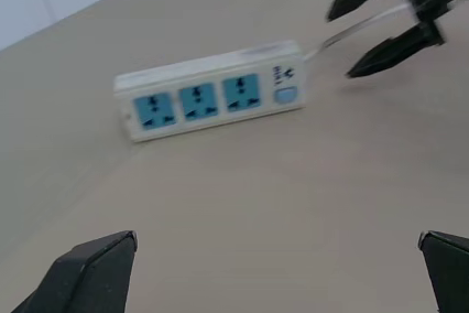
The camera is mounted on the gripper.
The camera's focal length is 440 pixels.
Before the grasp: does the power strip @ column 215, row 90 fit within a 49 millimeters grip aperture?

no

i need the depth for the power strip @ column 215, row 90
In millimetres, please. No need to be exact. Use a full sentence.

The depth at the power strip @ column 215, row 90 is 394 millimeters.

I'd like the real length of the power strip @ column 215, row 90, please. In millimetres, please. No need to be exact. Use a full sentence.

The estimated length of the power strip @ column 215, row 90 is 171 millimeters.

